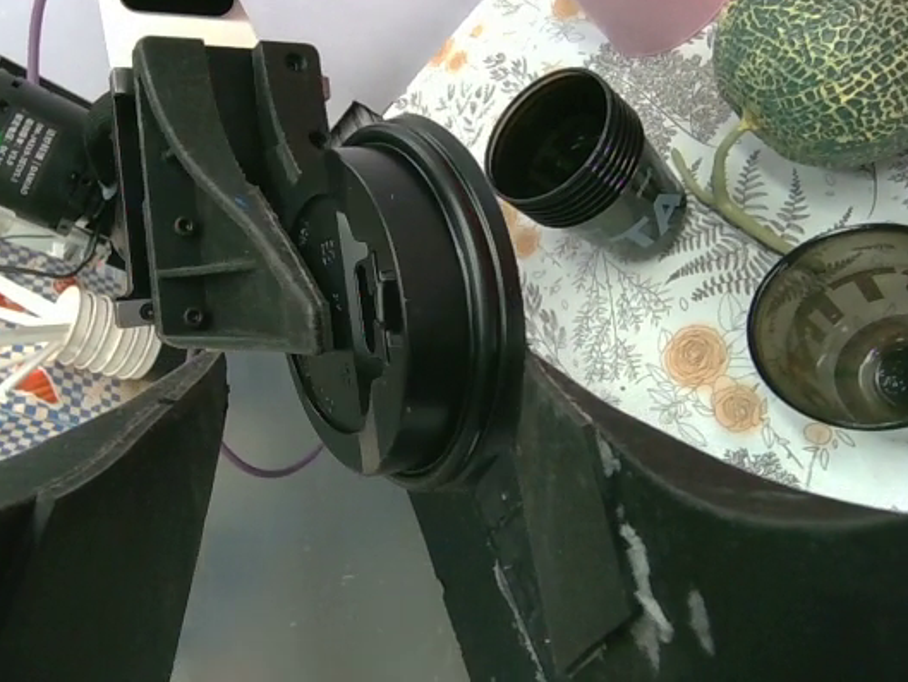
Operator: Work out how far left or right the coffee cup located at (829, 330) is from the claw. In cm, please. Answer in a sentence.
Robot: To be in line with the coffee cup located at (829, 330), the fingertips should slide 23.4 centimetres to the right.
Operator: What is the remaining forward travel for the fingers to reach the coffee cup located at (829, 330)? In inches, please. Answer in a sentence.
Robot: Depth-wise, along the approach, the coffee cup located at (829, 330) lies in front of the fingers by 4.7 inches.
